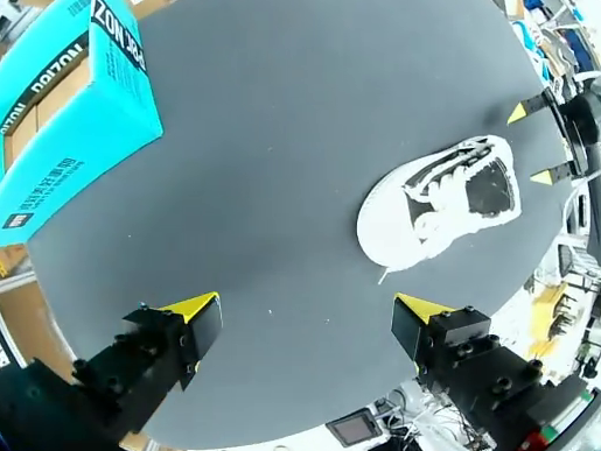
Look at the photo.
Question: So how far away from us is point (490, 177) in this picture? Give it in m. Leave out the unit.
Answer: 0.188

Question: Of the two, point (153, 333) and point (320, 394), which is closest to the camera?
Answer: point (153, 333)

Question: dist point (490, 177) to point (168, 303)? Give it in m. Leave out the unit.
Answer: 0.383

